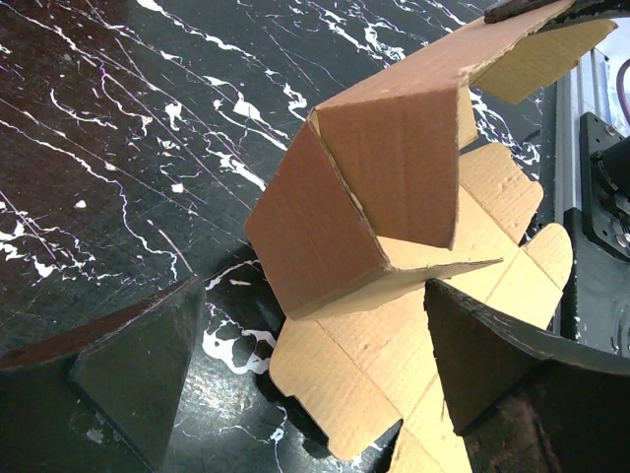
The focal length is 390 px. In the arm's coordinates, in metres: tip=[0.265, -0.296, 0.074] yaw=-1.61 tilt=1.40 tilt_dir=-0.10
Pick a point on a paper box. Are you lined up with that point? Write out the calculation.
Paper box: pixel (350, 226)
Where the gripper would land if lowered straight down: (311, 289)
Offset right in the picture ~ 0.000 m
Offset up in the picture ~ 0.009 m
Picture right, in the arm's axes = (cos(yaw), sin(yaw)) = (cos(-1.61), sin(-1.61)) = (-0.039, -0.999)
Picture up, in the arm's axes = (-sin(yaw), cos(yaw)) = (0.999, -0.039)
Move = offset right * picture right + offset up * picture up = 0.000 * (-0.039, -0.999) + 0.009 * (0.999, -0.039) = (0.009, 0.000) m
Target = tip + move = (0.265, -0.296) + (0.009, 0.000) = (0.274, -0.296) m
Distance to move = sqrt(0.009**2 + 0.000**2) = 0.009 m
Lined up (within 0.02 m)? 0.009 < 0.02, so yes
